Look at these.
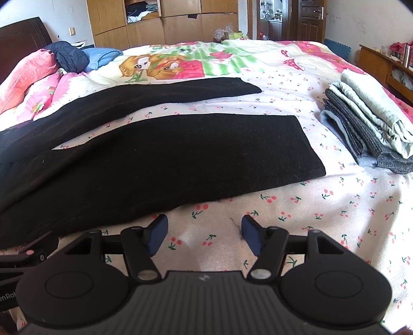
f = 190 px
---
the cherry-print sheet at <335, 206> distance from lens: 7.1 in.
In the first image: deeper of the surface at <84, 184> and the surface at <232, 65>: The surface at <232, 65>.
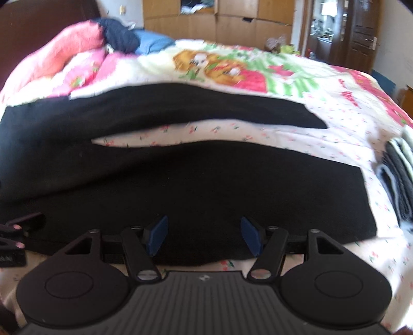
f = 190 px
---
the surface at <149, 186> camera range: 8.1 in.
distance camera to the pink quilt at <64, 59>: 20.9 in.
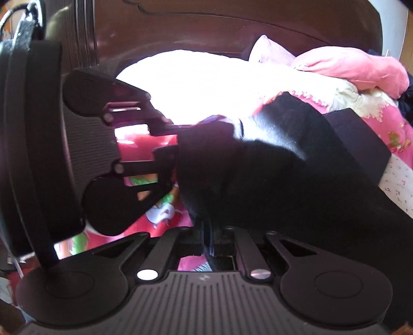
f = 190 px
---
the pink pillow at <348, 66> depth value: 12.4 in.
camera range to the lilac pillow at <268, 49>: 17.1 in.
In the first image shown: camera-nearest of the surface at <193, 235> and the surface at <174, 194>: The surface at <193, 235>.
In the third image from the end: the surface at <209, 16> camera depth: 62.4 in.
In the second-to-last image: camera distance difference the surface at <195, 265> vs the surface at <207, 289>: 4.2 in.
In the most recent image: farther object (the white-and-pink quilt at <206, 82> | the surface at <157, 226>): The white-and-pink quilt at <206, 82>.
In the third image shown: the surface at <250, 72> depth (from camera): 12.9 in.
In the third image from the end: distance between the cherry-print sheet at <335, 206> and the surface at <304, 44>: 51.4 in.
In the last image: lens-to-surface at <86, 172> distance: 4.5 in.
